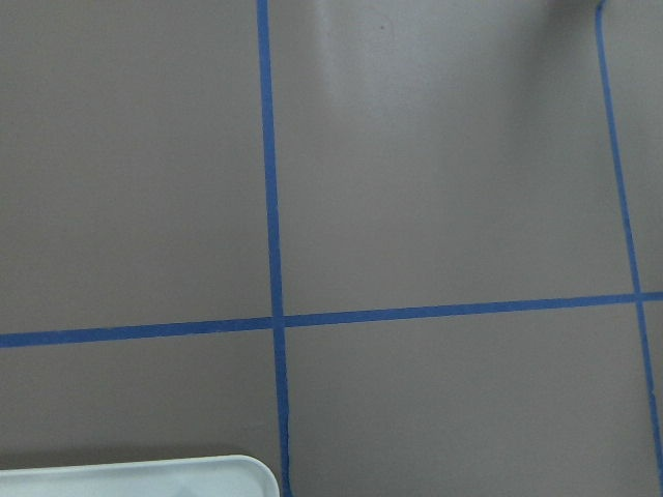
Estimate the real-world distance between the spot at pixel (176, 322) and the spot at pixel (494, 201).
1: 111.7 cm 2: 59.1 cm 3: 31.3 cm 4: 16.6 cm
3
please estimate depth for the spot at pixel (94, 372)
1: 36.2 cm 2: 54.4 cm
1
What depth would a depth sensor at the camera report for the spot at pixel (542, 52)?
1: 27.1 cm 2: 14.4 cm 3: 7.7 cm 4: 51.0 cm
4
Has the spot at pixel (176, 322) got more than 20 cm of space between it and the camera?
1: Yes 2: No
1
i need the depth for the spot at pixel (3, 430)
1: 66.3 cm 2: 17.6 cm 3: 34.2 cm 4: 9.1 cm
3
